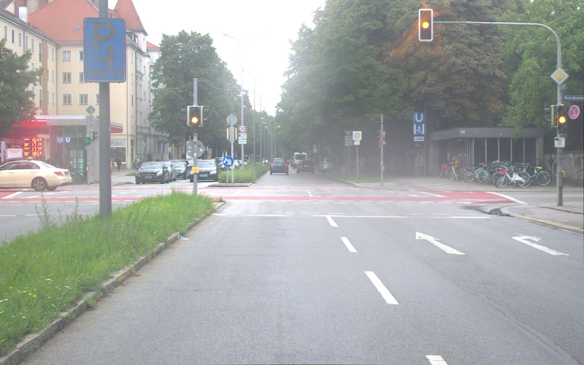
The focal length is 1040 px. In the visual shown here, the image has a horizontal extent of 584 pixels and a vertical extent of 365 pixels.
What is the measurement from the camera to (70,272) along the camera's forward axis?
33.9 feet

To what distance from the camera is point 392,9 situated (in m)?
75.2

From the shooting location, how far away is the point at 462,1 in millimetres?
71436

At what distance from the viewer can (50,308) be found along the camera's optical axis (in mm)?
8661

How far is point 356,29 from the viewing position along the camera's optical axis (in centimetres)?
7193

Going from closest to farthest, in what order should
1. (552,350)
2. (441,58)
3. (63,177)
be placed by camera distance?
(552,350) → (63,177) → (441,58)

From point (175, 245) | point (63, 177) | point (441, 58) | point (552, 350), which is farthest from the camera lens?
point (441, 58)

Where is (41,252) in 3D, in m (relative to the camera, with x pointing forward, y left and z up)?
(12.30, 2.93, -0.86)

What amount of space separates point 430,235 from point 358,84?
169 feet

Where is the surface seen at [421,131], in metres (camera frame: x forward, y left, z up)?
(78.72, -9.92, 3.56)

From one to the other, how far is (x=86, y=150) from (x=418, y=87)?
79.1 feet

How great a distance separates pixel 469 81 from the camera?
7009 centimetres

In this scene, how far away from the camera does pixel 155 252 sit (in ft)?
48.7

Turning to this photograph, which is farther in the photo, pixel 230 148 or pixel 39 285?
pixel 230 148

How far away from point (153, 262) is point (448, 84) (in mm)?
57695

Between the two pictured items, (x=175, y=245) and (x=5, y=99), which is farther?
(x=5, y=99)

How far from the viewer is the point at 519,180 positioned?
5171cm

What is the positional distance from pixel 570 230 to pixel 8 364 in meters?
17.8

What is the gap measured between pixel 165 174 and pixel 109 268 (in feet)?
176

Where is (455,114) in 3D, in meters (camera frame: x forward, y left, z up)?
(70.78, -11.21, 4.34)

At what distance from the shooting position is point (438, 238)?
20121 millimetres

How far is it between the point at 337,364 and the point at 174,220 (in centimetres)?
1132

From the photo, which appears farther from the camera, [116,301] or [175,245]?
[175,245]
